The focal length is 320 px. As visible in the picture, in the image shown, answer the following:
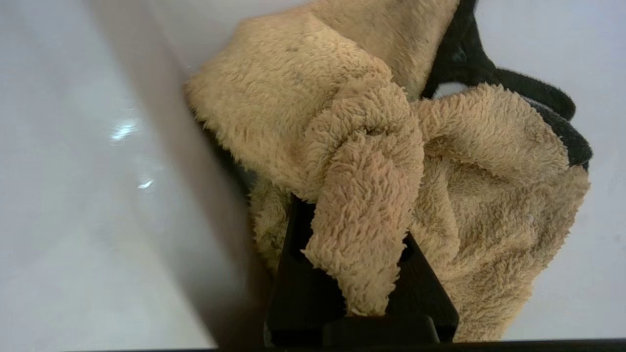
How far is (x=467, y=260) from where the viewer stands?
0.460 ft

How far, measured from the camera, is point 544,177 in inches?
5.56

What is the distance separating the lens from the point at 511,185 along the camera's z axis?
146mm

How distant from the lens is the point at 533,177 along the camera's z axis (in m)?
0.141

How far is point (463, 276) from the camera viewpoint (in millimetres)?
144

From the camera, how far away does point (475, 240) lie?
14.3cm

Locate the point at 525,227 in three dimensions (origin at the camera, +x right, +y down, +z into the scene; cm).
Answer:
(9.6, 2.3, 14.2)

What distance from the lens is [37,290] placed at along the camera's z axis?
6.48 inches

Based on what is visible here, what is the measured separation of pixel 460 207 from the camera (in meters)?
0.146

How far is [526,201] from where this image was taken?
0.470 feet
